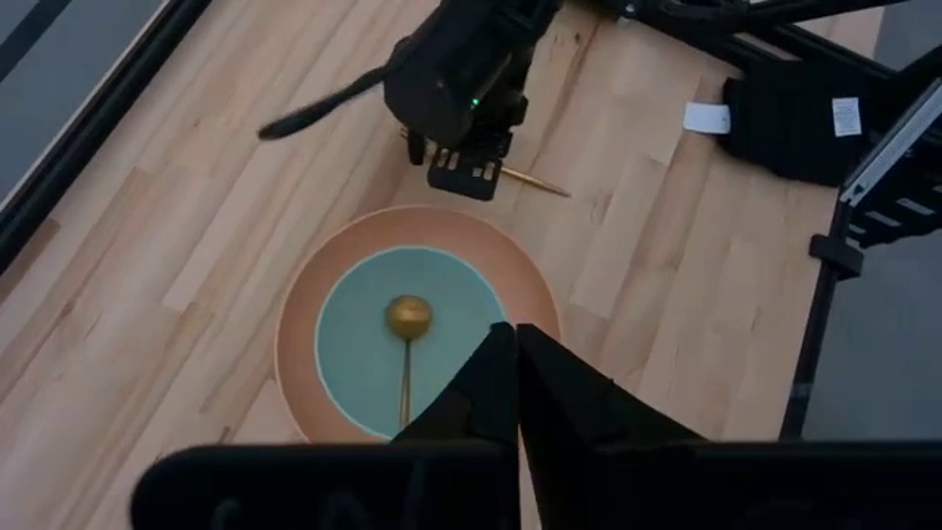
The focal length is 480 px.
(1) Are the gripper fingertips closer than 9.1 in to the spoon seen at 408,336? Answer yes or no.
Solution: No
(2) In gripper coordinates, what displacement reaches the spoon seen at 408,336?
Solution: 2.8 in to the left / 5.8 in down / 11.2 in forward
